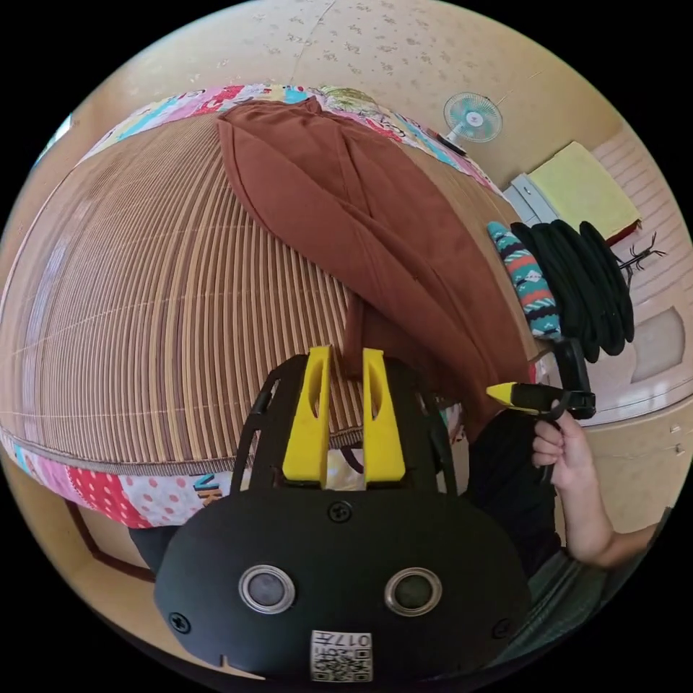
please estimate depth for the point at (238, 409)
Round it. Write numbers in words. Sixteen centimetres.
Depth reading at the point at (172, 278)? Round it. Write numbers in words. Sixteen centimetres.
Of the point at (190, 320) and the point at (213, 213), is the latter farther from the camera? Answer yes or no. Yes.
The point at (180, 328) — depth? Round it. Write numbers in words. Sixteen centimetres.
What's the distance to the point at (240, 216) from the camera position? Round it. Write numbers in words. Twenty centimetres.
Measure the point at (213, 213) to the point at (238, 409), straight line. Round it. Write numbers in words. Twenty-five centimetres.
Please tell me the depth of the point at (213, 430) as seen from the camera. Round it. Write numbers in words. Fifteen centimetres.
